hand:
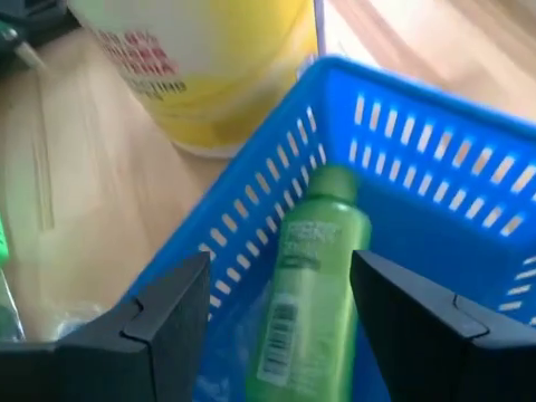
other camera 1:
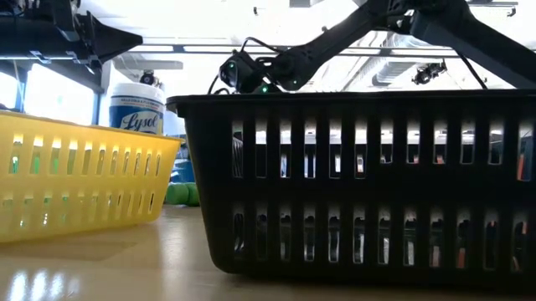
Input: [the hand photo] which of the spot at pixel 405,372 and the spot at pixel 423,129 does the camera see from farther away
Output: The spot at pixel 423,129
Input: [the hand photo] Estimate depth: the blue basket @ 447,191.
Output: 0.140 metres
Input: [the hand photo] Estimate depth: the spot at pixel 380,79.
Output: 0.121 metres
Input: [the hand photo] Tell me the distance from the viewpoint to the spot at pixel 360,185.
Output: 0.163 metres
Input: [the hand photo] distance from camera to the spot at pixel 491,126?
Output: 0.108 metres
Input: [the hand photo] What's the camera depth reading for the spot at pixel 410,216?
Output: 0.152 metres
